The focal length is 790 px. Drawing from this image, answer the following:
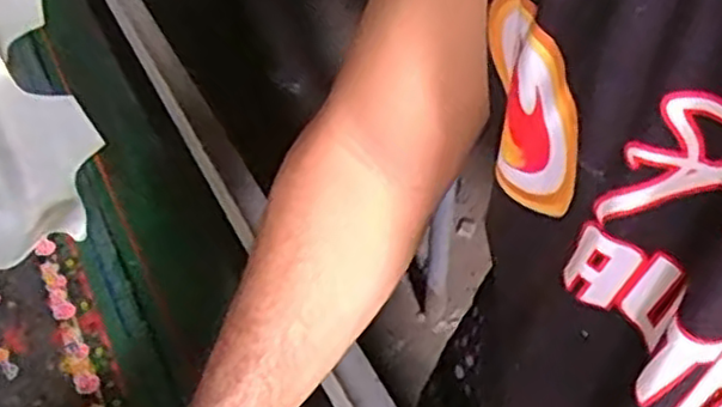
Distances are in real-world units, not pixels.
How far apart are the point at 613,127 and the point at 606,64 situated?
2.1 centimetres

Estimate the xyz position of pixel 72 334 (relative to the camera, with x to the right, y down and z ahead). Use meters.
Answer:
(-0.226, 0.102, 0.635)

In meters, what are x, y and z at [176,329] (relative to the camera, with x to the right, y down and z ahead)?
(-0.148, 0.101, 0.646)

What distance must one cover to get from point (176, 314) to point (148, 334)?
2.7cm

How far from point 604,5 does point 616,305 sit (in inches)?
4.35

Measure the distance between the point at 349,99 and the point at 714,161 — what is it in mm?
213

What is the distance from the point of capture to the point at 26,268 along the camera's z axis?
2.252 ft

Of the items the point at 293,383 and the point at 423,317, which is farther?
the point at 423,317

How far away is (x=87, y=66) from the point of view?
0.925 m

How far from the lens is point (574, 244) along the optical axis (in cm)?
29.0

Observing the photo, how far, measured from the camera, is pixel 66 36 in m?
0.977

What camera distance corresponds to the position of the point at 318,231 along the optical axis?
17.26 inches

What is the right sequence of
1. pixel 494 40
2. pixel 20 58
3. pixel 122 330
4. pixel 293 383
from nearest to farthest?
pixel 494 40
pixel 293 383
pixel 122 330
pixel 20 58

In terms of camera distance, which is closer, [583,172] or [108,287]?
[583,172]

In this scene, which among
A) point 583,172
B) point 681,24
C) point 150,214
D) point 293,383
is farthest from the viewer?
point 150,214

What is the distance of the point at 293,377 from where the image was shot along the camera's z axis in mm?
472

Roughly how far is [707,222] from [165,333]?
1.621ft

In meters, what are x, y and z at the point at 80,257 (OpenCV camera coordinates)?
(-0.242, 0.047, 0.699)

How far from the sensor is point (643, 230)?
9.82 inches

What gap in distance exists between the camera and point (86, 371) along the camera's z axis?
614 millimetres

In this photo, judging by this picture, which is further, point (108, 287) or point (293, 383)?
point (108, 287)

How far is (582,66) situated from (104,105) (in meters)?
0.700

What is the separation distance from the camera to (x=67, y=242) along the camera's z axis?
0.703m
